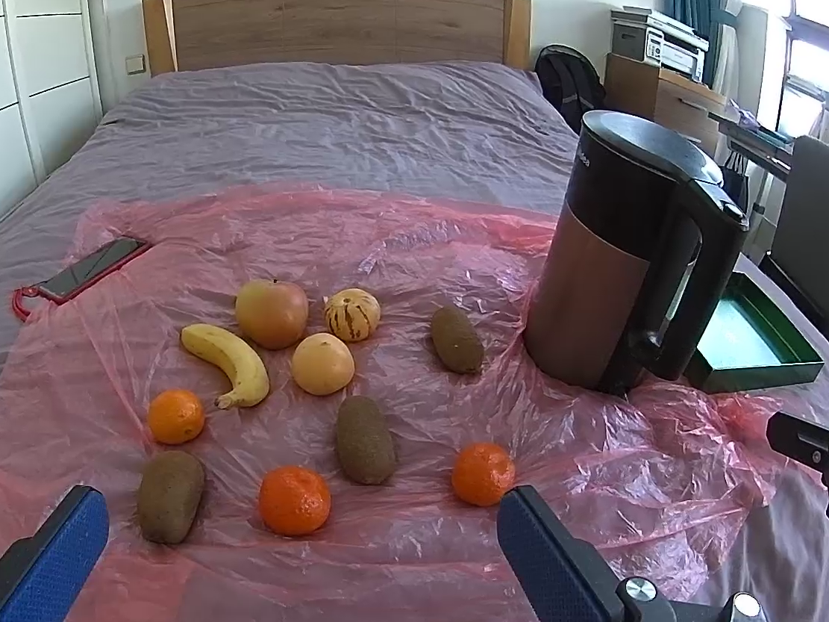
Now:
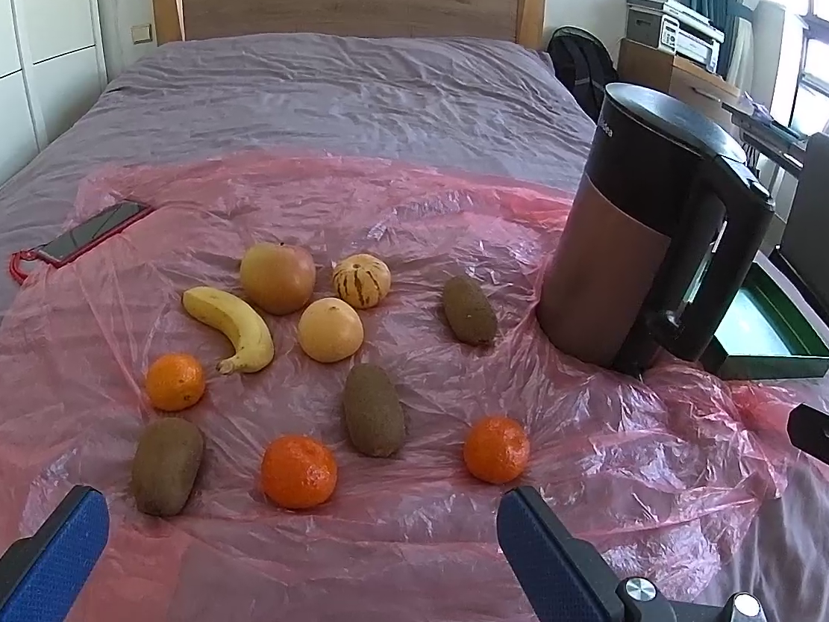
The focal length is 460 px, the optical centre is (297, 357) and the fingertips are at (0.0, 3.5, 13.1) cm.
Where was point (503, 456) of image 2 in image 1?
[488, 480]
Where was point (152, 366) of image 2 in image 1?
[153, 401]
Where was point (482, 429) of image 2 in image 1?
[468, 455]
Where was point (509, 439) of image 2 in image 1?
[494, 463]
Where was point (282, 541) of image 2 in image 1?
[279, 565]
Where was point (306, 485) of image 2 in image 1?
[301, 512]
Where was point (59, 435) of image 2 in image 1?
[65, 468]
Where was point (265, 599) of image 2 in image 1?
[264, 619]
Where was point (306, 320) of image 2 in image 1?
[299, 355]
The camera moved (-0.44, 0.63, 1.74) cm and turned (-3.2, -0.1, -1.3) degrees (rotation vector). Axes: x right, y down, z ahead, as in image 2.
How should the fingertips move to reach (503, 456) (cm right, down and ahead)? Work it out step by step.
Same point in image 1: (488, 480)
Lens distortion: large, but it has little effect on this depth
Without the rotation = (488, 480) rotated by (3.2, 0.1, 1.3) degrees = (484, 457)
Shift in x = 484 − 503 = -19 px
Pixels from centre = 484 − 297 = 187 px
Depth = (focal length × move right − pixels from centre × move ahead) ÷ shift = (460 × (-0.44) − 187 × 1.74) ÷ (-19) = (-202.4 − 325.38) ÷ (-19) = -527.78 ÷ (-19) = 27.8 cm
Right of the camera ≈ 13.6 cm
Down from the camera ≈ 6.5 cm
Offset = (right, down, depth) − fingertips = (13.6, 6.5, 27.8) − (0.0, 3.5, 13.1) = (13.6, 3.0, 14.7) cm
Would the fingertips close on that exact spot? no
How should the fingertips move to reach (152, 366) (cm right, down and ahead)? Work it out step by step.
Same point in image 1: (153, 401)
Lens distortion: small
Without the rotation = (153, 401) rotated by (3.2, 0.1, 1.3) degrees = (154, 372)
Shift in y = 372 − 366 = 6 px, too small to triangulate
Estimated depth ≈ 32.6 cm
Right of the camera ≈ -10.7 cm
Down from the camera ≈ 0.6 cm
Offset = (right, down, depth) − fingertips = (-10.7, 0.6, 32.6) − (0.0, 3.5, 13.1) = (-10.7, -2.9, 19.5) cm
Would the fingertips close on that exact spot? no
